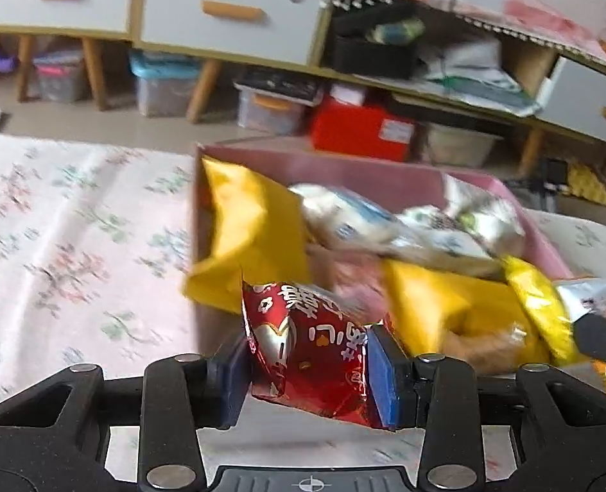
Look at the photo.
Check which of the surface at [173, 197] and the surface at [9, 335] is farther from the camera.
the surface at [173, 197]
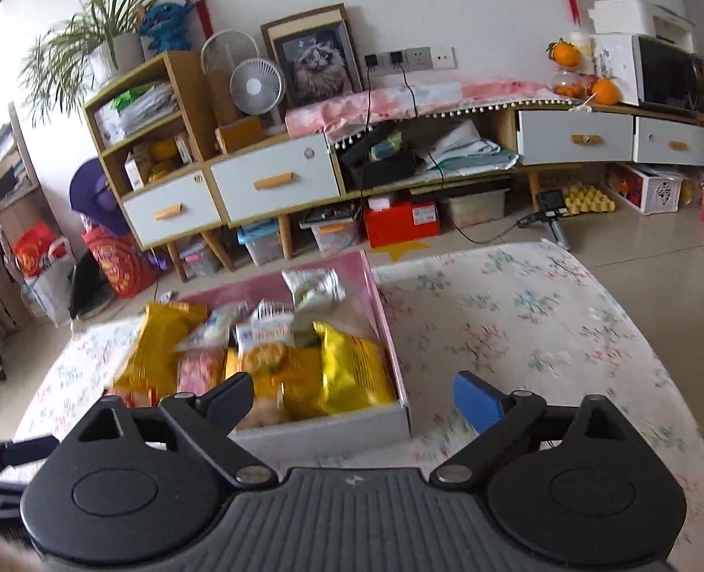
Check which of the surface at [268, 459] and the surface at [590, 244] is farther from the camera.
the surface at [590, 244]
